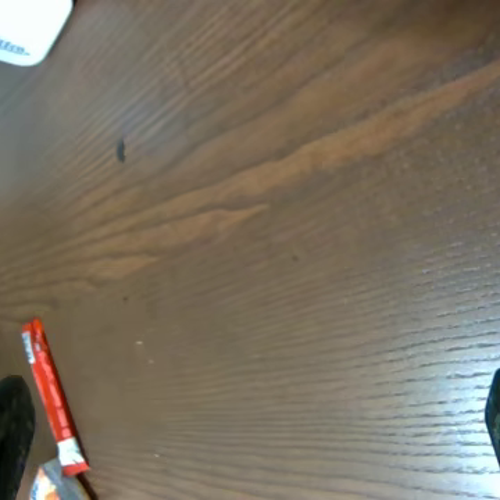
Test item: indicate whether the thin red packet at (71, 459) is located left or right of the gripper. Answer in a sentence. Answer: In this image, the thin red packet sits on the gripper's left.
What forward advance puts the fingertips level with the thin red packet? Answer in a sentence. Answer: Only counting the approach direction, the thin red packet is forward of the fingertip plane by 23.9 cm.
